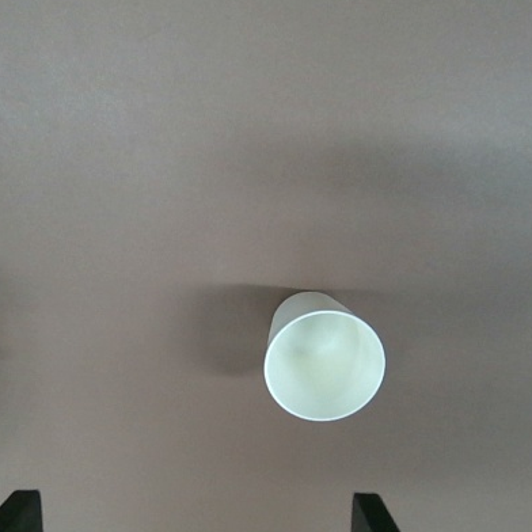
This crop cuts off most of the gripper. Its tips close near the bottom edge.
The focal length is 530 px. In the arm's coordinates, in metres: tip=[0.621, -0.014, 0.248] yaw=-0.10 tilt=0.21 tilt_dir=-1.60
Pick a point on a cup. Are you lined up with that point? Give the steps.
Cup: pixel (326, 356)
Where the gripper would land: (210, 304)
Gap right in the picture ≈ 0.088 m
Gap up in the picture ≈ -0.039 m
Picture right, in the arm's axes = (cos(yaw), sin(yaw)) = (cos(-0.10), sin(-0.10)) = (0.995, -0.100)
Picture up, in the arm's axes = (-sin(yaw), cos(yaw)) = (0.100, 0.995)
Move = gap right × picture right + gap up × picture up = 0.088 × (0.995, -0.100) + (-0.039) × (0.100, 0.995) = (0.084, -0.048) m
Target = tip + move = (0.621, -0.014) + (0.084, -0.048) = (0.705, -0.062) m
Distance to move = √(0.084² + (-0.048)²) = 0.097 m
Lined up (within 0.02 m)? 0.097 ≥ 0.02, so no
